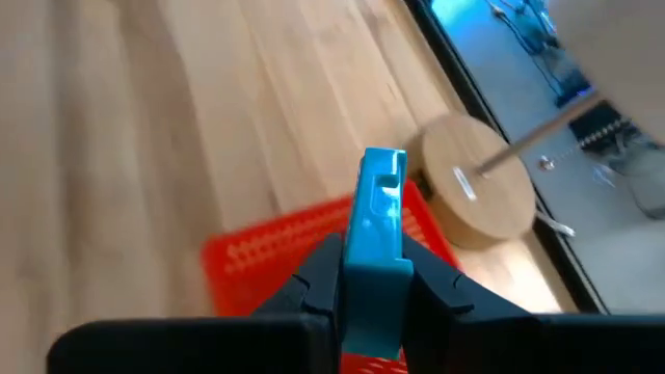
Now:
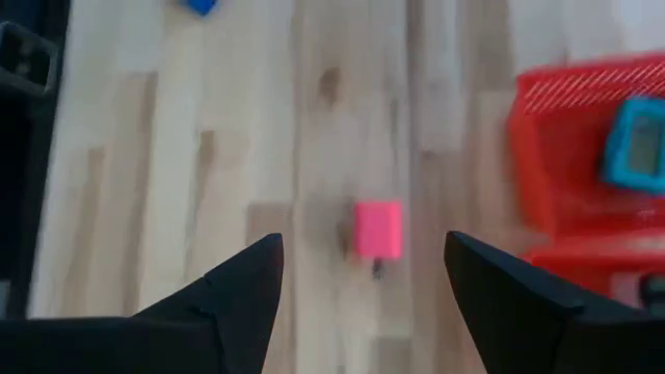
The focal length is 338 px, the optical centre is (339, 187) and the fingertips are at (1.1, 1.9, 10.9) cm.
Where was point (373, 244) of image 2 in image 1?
out of view
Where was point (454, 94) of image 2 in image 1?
[144, 261]
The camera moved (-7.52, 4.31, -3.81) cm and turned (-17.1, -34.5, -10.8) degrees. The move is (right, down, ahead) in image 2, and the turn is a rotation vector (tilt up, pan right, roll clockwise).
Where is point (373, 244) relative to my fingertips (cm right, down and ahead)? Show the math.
Same point in image 1: out of view, so can't triangulate
Depth: about 22.7 cm
Right of the camera = (x - centre x) * depth / focal length = (373 - 339) * 22.7 / 338 = 2.3 cm
Down from the camera = (y - centre y) * depth / focal length = (244 - 187) * 22.7 / 338 = 3.8 cm
Offset = (right, down, depth) - fingertips = (2.3, 3.8, 22.7) - (1.1, 1.9, 10.9) = (1.2, 1.9, 11.8) cm
Between the fingers? no
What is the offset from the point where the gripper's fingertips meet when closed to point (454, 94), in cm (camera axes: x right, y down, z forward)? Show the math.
Same point in image 1: (144, 261)
Lens distortion: small
Without the rotation = (144, 261) rotated by (17.1, 34.5, 10.8) degrees = (367, 139)
Parallax in x = 367 - 454 = -87 px
Pixels from centre = 367 - 339 = 28 px
Depth = (focal length * move right - pixels from centre * move ahead) / parallax = (338 * (-7.52) - 28 * (-3.81)) / (-87) = (-2541.76 - (-106.68)) / (-87) = -2435.08 / (-87) = 28.0 cm
Right of the camera = (x - centre x) * depth / focal length = (454 - 339) * 28.0 / 338 = 9.5 cm
Down from the camera = (y - centre y) * depth / focal length = (94 - 187) * 28.0 / 338 = -7.7 cm
Offset = (right, down, depth) - fingertips = (9.5, -7.7, 28.0) - (1.1, 1.9, 10.9) = (8.4, -9.6, 17.1) cm
Between the fingers? no
